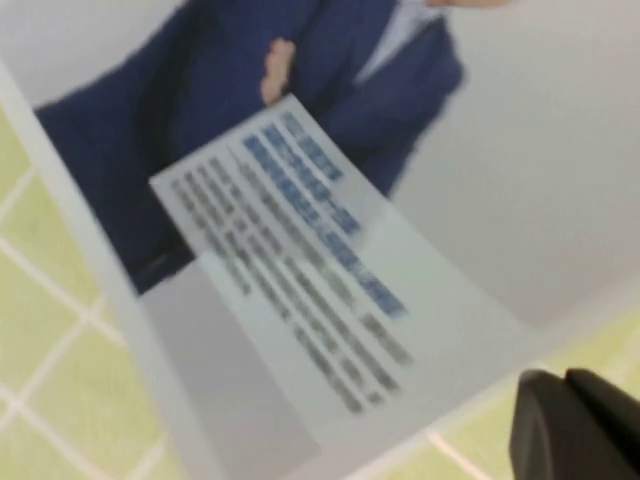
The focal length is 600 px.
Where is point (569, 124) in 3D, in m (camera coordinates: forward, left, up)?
(0.210, -0.086, 0.044)

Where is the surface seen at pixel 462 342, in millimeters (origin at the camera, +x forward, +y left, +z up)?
(211, -50, -31)

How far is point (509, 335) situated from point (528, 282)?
0.064 feet

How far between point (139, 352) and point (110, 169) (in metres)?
0.065

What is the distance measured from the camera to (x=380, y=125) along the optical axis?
0.212 m

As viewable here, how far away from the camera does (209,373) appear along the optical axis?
213mm

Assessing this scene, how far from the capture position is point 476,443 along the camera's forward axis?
0.696 ft

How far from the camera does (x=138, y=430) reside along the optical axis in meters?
0.215

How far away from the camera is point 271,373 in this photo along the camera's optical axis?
213 millimetres

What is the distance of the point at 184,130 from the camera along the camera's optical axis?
0.704ft

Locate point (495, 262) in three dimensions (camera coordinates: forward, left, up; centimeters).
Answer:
(21.1, -6.1, -0.3)

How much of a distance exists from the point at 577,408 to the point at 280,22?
166 millimetres

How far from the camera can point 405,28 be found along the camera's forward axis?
0.212m

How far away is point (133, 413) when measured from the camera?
21.5 centimetres

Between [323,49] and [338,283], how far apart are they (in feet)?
0.269

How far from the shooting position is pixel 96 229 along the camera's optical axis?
0.706 ft

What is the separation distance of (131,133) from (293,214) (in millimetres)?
64
